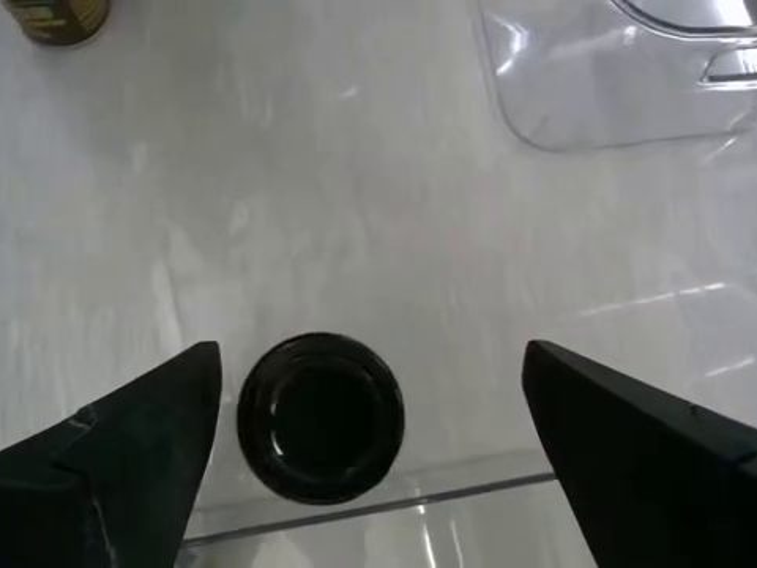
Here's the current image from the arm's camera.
width across the black-lidded jar at column 319, row 417	4 centimeters
